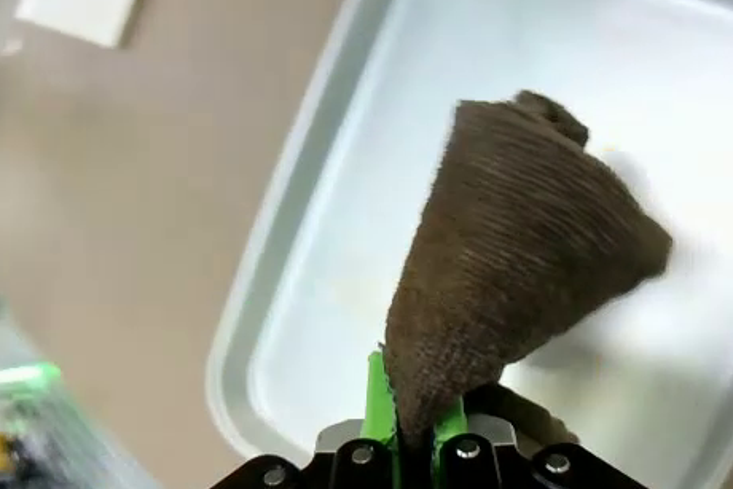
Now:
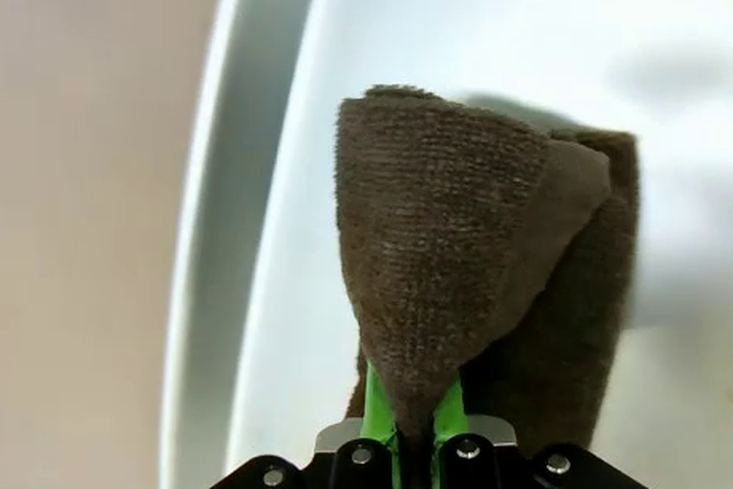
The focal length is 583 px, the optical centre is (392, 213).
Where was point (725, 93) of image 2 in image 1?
[580, 58]
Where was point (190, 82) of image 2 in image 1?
[319, 55]
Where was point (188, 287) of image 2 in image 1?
[300, 145]
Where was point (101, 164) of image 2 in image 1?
[252, 100]
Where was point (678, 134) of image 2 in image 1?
[555, 78]
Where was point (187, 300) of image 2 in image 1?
[297, 152]
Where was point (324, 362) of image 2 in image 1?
[364, 202]
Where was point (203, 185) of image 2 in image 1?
[321, 92]
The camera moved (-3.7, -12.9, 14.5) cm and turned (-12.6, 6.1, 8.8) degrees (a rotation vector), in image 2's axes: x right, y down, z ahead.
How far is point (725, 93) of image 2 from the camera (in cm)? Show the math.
In image 1: (580, 58)
Lens distortion: too large to triangulate
Estimated depth: about 13.7 cm
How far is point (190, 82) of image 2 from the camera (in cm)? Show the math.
In image 1: (319, 55)
Lens distortion: too large to triangulate
Estimated depth: about 20.4 cm
